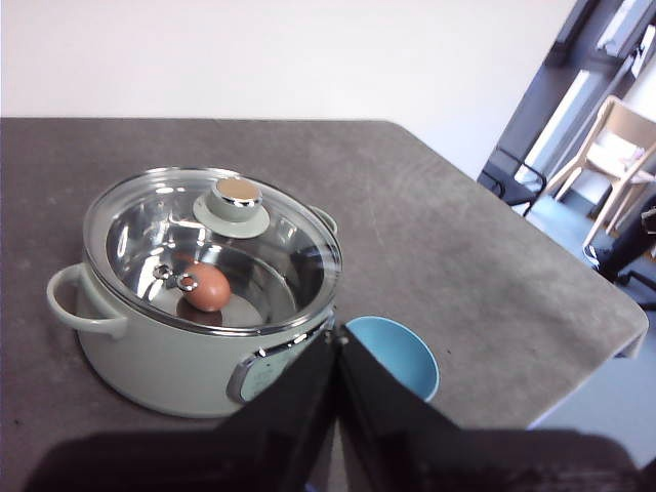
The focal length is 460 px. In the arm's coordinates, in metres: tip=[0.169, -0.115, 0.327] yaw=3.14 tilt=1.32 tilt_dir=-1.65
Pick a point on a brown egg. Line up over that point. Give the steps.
Brown egg: pixel (210, 296)
Going straight down, the gripper lands: below the image
Offset right in the image ≈ -0.056 m
Offset up in the image ≈ 0.251 m
Image right, in the arm's axes = (cos(yaw), sin(yaw)) = (cos(3.14), sin(3.14)) = (-1.000, 0.002)
Image up, in the arm's axes = (-sin(yaw), cos(yaw)) = (-0.002, -1.000)
Move = offset right × image right + offset up × image up = -0.056 × (-1.000, 0.002) + 0.251 × (-0.002, -1.000) = (0.055, -0.251) m
New position = tip + move = (0.169, -0.115) + (0.055, -0.251) = (0.224, -0.366) m
Length of the move = √(0.055² + (-0.251)²) = 0.257 m
Lined up already (within 0.02 m)? 0.257 ≥ 0.02, so no
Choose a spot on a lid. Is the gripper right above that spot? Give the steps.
Lid: pixel (169, 226)
Going straight down, the gripper lands: below the image
Offset right in the image ≈ -0.119 m
Offset up in the image ≈ 0.325 m
Image right, in the arm's axes = (cos(yaw), sin(yaw)) = (cos(3.14), sin(3.14)) = (-1.000, 0.002)
Image up, in the arm's axes = (-sin(yaw), cos(yaw)) = (-0.002, -1.000)
Move = offset right × image right + offset up × image up = -0.119 × (-1.000, 0.002) + 0.325 × (-0.002, -1.000) = (0.118, -0.325) m
New position = tip + move = (0.169, -0.115) + (0.118, -0.325) = (0.287, -0.440) m
Length of the move = √(0.118² + (-0.325)²) = 0.346 m
Lined up (within 0.02 m)? 0.346 ≥ 0.02, so no
